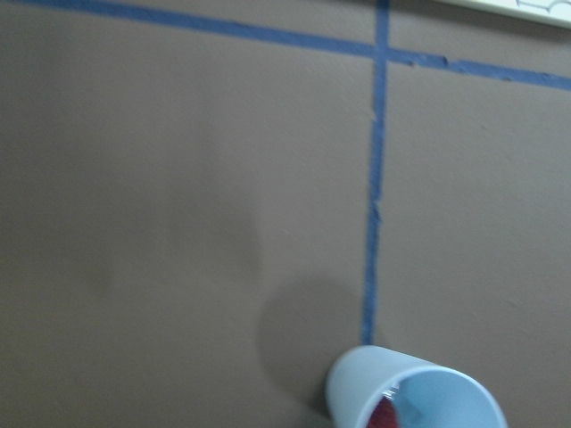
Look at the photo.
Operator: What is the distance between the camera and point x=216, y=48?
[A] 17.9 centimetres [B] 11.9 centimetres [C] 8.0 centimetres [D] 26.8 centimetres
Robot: D
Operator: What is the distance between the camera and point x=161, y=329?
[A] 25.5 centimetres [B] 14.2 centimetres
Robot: A
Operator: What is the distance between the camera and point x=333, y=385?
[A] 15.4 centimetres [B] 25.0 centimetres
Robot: B
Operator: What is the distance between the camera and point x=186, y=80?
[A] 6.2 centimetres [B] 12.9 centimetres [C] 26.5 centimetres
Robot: C
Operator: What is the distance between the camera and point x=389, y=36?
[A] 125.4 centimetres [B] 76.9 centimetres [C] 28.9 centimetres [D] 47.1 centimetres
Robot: C
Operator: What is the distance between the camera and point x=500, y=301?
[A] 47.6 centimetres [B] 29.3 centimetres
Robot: B
